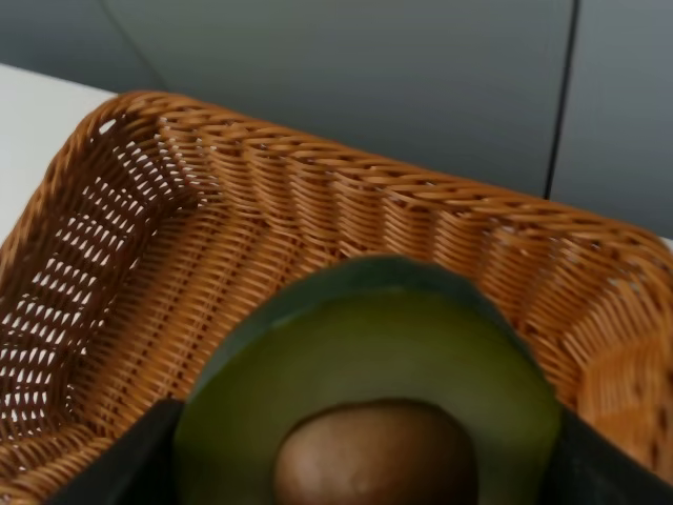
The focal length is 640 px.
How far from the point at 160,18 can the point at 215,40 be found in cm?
4.3

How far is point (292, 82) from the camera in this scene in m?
0.48

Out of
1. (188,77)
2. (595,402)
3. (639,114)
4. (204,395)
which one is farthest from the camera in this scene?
(188,77)

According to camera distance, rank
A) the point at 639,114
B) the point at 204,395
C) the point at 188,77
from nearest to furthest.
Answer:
the point at 204,395, the point at 639,114, the point at 188,77

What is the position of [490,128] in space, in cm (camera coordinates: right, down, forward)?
(10.2, -8.5, 43.2)

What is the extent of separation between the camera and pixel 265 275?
361 millimetres

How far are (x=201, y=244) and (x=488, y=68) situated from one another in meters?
0.20

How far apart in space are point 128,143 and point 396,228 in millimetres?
166

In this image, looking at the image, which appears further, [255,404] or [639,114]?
[639,114]

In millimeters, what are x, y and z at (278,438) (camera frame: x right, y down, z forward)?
(-8, 26, 90)

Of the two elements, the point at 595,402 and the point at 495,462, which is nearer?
the point at 495,462

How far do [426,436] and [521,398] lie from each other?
1.4 centimetres

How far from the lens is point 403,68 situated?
41.1 cm

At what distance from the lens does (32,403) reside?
339 millimetres

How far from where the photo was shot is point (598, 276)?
0.935 feet

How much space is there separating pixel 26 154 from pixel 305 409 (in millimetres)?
429

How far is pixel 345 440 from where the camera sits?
86 mm

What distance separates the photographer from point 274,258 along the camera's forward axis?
363 millimetres

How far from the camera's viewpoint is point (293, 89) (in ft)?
1.60

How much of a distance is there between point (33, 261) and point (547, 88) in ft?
0.99

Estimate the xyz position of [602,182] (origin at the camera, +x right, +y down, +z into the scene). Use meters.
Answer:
(0.177, -0.049, 0.434)

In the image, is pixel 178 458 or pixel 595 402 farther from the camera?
pixel 595 402

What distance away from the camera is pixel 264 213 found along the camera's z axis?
36.5 centimetres
